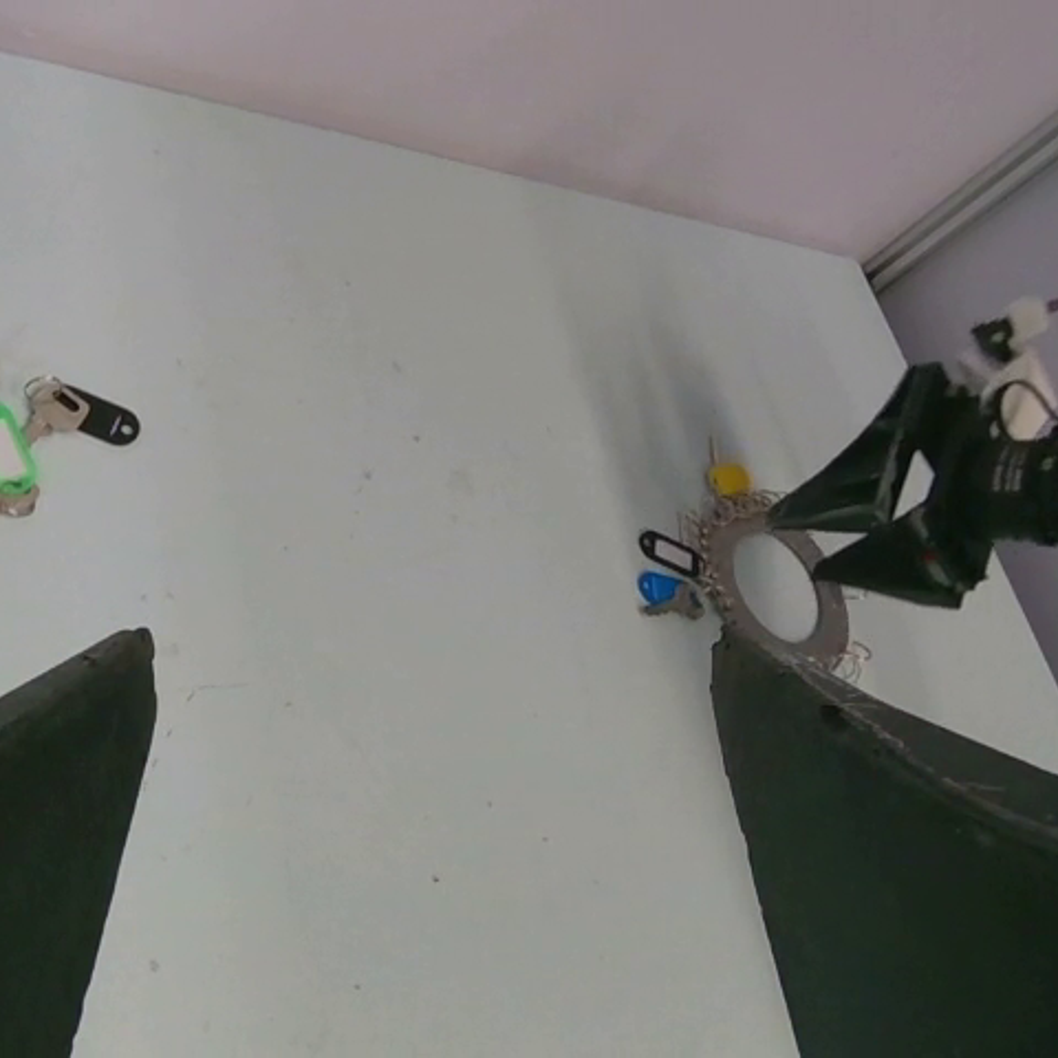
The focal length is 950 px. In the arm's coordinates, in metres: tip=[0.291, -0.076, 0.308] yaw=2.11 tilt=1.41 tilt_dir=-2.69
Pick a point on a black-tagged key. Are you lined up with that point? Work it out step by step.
Black-tagged key: at (109, 424)
Spot straight below the gripper: (98, 911)
Offset right in the image ≈ -0.034 m
Offset up in the image ≈ 0.227 m
Image right, in the arm's axes = (cos(yaw), sin(yaw)) = (cos(2.11), sin(2.11)) = (-0.513, 0.858)
Image up, in the arm's axes = (-sin(yaw), cos(yaw)) = (-0.858, -0.513)
Move = offset right × image right + offset up × image up = -0.034 × (-0.513, 0.858) + 0.227 × (-0.858, -0.513) = (-0.177, -0.146) m
New position = tip + move = (0.291, -0.076) + (-0.177, -0.146) = (0.114, -0.222) m
Length of the move = √((-0.177)² + (-0.146)²) = 0.229 m
Lined up (within 0.02 m)? 0.229 ≥ 0.02, so no
